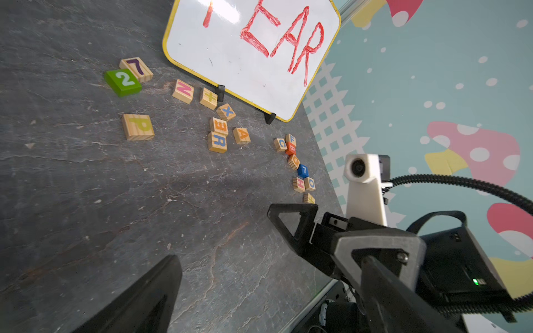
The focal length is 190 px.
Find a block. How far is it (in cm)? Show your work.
Location: (135, 123)
Edge pixels: (138, 114), (138, 140)
Span in the image = 140 − 114 = 26 px
Physical span ≈ 3.3 cm
Depth = focal length × physical span ÷ span in the image = 190 × 3.3 ÷ 26 = 24.1 cm
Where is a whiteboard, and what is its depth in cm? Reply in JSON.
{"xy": [210, 31], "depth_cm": 32.3}
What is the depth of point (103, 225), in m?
0.197
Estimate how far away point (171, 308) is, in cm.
9.1
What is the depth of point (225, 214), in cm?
30.5
